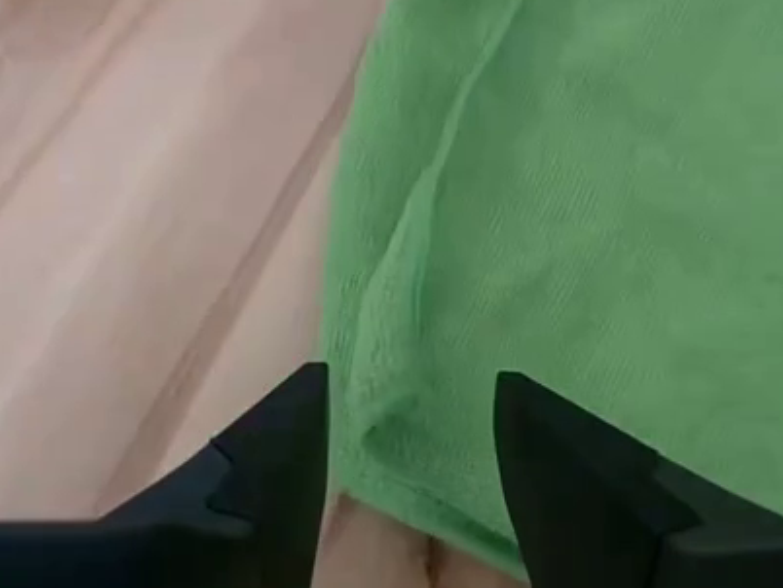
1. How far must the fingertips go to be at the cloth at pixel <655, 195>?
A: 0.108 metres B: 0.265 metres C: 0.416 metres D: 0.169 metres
A
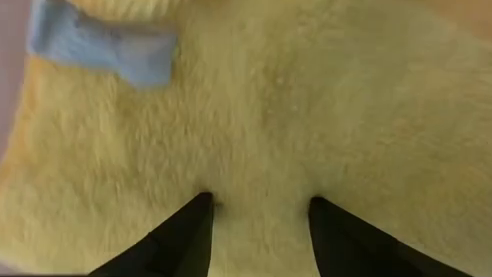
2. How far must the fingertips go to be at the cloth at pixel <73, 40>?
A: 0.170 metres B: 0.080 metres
B
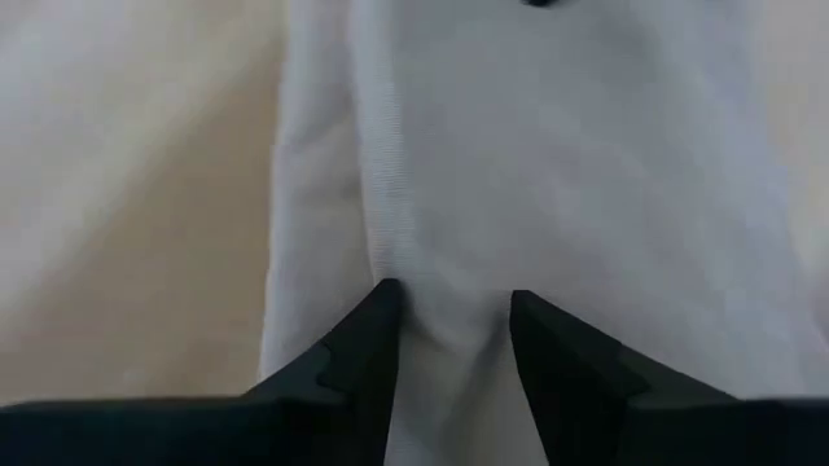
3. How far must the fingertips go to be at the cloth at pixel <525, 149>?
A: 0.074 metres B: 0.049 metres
B
